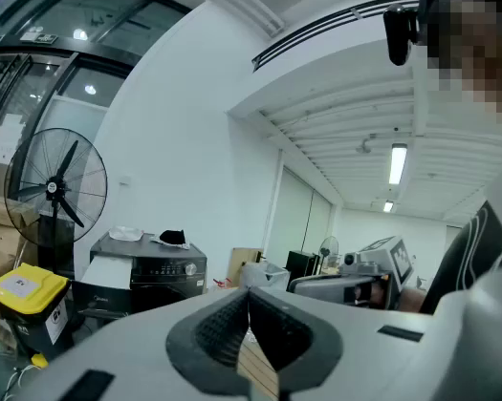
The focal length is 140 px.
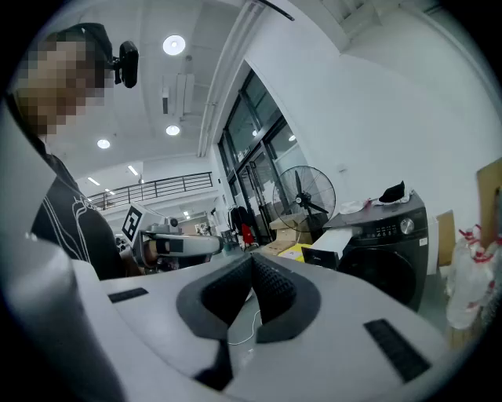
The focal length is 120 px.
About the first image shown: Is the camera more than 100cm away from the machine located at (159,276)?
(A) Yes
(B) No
B
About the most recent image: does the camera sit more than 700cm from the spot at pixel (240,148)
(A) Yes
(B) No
B
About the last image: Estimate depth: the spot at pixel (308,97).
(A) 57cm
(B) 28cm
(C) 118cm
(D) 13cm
C
